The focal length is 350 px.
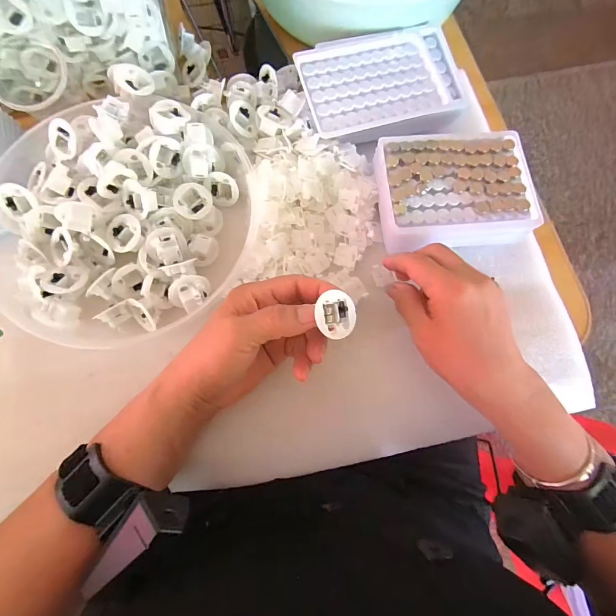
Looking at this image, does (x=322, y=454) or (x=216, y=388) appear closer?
(x=216, y=388)

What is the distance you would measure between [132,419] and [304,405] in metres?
0.136

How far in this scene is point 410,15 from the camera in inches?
14.30

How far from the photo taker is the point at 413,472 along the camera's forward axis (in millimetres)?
389

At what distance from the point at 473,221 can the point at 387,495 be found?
0.296 metres

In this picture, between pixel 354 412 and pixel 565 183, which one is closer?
pixel 354 412

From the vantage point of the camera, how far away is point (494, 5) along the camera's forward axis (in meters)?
1.448

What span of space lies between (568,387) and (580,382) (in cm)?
1.2

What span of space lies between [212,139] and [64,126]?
0.403 feet

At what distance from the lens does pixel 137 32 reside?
1.052 ft

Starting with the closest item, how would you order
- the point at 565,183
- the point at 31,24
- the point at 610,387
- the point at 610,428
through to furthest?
the point at 31,24 → the point at 610,428 → the point at 610,387 → the point at 565,183

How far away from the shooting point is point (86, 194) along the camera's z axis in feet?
0.961

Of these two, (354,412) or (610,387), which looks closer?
(354,412)

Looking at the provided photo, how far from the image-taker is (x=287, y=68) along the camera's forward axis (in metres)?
0.360

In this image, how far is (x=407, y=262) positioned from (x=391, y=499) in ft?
0.874

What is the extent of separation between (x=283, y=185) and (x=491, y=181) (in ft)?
0.596

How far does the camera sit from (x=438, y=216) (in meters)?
0.299

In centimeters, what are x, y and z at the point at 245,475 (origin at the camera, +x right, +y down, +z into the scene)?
(-5.2, 13.8, 28.8)

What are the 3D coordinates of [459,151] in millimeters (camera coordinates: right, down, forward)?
(136, -140, 313)

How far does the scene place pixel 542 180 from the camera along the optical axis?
120.1cm

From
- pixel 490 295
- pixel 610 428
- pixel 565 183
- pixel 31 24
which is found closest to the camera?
pixel 490 295

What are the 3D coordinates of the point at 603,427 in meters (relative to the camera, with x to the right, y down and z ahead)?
(0.477, 0.193, 0.562)

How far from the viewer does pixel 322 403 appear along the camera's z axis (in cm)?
30.9
